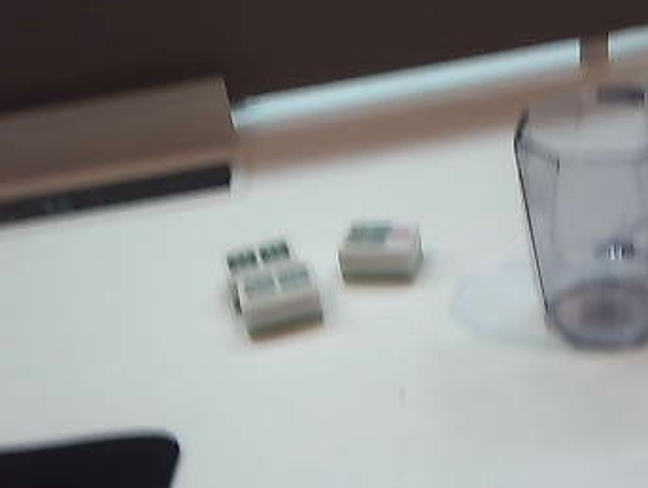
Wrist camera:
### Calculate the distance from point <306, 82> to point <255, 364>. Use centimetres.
36.6 cm

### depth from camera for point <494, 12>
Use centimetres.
72.3 cm

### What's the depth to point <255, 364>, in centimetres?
45.4 cm

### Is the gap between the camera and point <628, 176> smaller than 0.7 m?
Yes

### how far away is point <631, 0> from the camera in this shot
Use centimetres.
71.8 cm

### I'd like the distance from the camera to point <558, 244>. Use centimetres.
38.9 cm

